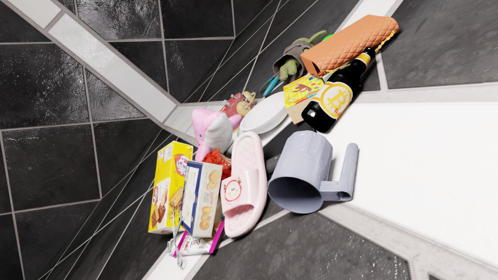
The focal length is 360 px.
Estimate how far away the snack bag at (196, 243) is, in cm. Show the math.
Endpoints: (177, 245), (221, 232)
Real span ≈ 10.0 cm
Span in the image = sqrt((221 - 177)^2 + (245 - 232)^2) = 46 px
Distance = focal length * real span / span in the image = 360 * 10.0 / 46 = 78.3 cm
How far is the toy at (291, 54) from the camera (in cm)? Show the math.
Endpoints: (324, 30), (283, 81)
Real span ≈ 18.2 cm
Span in the image = sqrt((324 - 283)^2 + (81 - 30)^2) = 65 px
Distance = focal length * real span / span in the image = 360 * 18.2 / 65 = 100.8 cm
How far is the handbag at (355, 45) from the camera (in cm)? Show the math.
Endpoints: (306, 69), (393, 18)
Real span ≈ 20.9 cm
Span in the image = sqrt((393 - 306)^2 + (69 - 18)^2) = 101 px
Distance = focal length * real span / span in the image = 360 * 20.9 / 101 = 74.5 cm
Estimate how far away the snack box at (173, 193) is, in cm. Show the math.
Endpoints: (176, 141), (163, 233)
Real span ≈ 25.0 cm
Span in the image = sqrt((176 - 163)^2 + (233 - 141)^2) = 93 px
Distance = focal length * real span / span in the image = 360 * 25.0 / 93 = 96.8 cm
